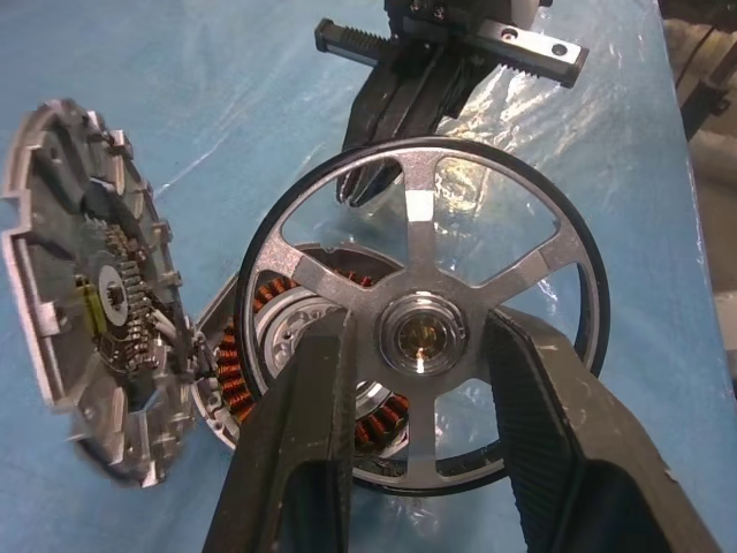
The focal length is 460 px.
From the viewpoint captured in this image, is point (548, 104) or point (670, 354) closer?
point (670, 354)

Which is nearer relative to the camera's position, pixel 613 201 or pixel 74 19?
pixel 613 201

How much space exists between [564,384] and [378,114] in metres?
0.138

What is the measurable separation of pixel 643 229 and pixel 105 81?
375mm

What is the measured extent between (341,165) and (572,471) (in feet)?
0.231

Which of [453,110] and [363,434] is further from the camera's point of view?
[453,110]

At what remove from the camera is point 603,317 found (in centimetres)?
9.8

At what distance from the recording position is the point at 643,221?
26.7 cm

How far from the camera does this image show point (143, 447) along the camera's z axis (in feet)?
0.336

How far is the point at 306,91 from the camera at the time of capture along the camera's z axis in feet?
1.084

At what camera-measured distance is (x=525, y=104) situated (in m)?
0.336

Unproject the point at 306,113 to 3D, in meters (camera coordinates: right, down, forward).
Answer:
(-0.044, -0.116, 0.315)

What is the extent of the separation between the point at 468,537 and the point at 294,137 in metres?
0.245

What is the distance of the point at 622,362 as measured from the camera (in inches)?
8.20

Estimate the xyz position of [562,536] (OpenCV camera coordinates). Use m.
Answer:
(0.027, 0.036, 0.063)

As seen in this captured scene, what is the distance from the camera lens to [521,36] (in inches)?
6.83

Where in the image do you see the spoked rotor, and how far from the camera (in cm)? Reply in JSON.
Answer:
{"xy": [422, 334], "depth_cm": 9.4}

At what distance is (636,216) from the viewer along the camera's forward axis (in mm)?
270
